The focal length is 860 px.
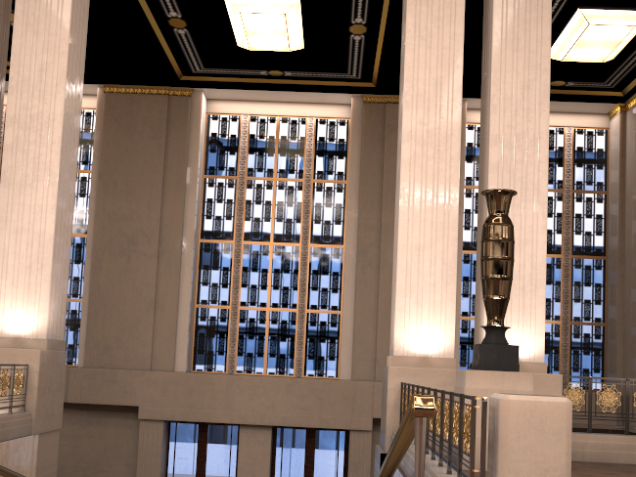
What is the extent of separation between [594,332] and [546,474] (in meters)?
13.4

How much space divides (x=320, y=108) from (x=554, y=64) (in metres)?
4.79

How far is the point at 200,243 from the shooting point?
17601 mm

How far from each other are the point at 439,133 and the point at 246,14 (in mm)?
4687

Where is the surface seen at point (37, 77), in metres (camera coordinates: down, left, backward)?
(-1.94, 3.39, -10.48)

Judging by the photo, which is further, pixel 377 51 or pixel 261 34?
pixel 377 51

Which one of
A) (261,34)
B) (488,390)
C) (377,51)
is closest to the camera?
(488,390)

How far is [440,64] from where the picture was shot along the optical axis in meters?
10.4

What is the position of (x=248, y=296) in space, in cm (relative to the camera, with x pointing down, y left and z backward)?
(119, 142, -1742)

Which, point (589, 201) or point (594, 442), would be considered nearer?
point (594, 442)

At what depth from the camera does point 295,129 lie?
17932 millimetres

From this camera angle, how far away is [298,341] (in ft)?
56.6

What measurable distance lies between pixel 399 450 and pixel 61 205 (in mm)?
6074

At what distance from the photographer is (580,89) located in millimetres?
16928

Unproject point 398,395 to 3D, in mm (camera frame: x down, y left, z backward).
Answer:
(1758, -902, -9571)

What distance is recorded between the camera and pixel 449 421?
560 centimetres

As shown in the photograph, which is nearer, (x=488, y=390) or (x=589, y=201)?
(x=488, y=390)

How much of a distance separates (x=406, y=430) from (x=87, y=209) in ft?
44.7

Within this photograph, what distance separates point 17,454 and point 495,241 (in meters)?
5.50

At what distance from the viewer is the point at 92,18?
554 inches

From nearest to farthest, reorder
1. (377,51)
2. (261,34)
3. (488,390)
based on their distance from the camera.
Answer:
(488,390)
(261,34)
(377,51)

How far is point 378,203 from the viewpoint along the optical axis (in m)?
17.0

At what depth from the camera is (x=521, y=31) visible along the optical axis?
1048 cm
